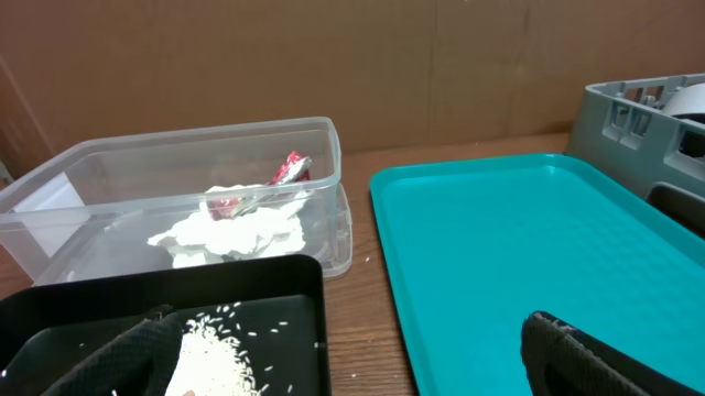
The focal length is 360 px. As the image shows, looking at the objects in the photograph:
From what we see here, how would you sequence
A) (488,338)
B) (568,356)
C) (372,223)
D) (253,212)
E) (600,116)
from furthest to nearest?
(600,116)
(372,223)
(253,212)
(488,338)
(568,356)

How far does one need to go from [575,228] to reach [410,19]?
36.1 centimetres

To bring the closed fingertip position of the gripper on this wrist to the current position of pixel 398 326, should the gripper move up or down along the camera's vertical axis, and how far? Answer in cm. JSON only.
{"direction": "down", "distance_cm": 7.3}

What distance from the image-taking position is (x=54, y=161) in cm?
38.9

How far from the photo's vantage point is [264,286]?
327 millimetres

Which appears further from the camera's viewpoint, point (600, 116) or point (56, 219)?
point (600, 116)

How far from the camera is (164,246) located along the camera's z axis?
33.1 centimetres

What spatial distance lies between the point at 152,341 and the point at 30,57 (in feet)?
2.147

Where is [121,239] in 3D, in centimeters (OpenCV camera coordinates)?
(-21.0, 3.6, 32.1)

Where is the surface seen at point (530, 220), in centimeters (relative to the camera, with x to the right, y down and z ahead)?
(20.3, 2.4, 40.9)

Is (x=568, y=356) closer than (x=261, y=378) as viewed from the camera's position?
Yes

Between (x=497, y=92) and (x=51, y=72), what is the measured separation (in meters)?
0.693

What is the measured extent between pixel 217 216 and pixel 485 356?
0.809ft

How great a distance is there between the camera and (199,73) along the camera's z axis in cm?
54.1

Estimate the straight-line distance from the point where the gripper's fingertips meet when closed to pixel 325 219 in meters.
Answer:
0.227

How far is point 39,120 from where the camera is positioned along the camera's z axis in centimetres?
56.5

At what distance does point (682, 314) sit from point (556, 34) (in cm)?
44.0

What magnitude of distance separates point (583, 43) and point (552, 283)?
44.0cm

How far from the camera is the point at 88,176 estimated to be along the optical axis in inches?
16.82

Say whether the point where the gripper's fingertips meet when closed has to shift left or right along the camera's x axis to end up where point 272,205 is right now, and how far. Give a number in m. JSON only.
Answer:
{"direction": "left", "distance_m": 0.068}

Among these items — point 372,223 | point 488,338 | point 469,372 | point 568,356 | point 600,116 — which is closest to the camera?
point 568,356

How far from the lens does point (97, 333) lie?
1.005 ft

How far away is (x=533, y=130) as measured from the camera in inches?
24.71

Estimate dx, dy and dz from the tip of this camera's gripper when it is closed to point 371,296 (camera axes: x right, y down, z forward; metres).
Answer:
(0.018, 0.056, 0.234)

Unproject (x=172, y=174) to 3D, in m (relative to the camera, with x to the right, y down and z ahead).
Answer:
(-0.230, -0.032, 0.453)

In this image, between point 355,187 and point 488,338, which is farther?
point 355,187

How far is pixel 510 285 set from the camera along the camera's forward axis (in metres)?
0.326
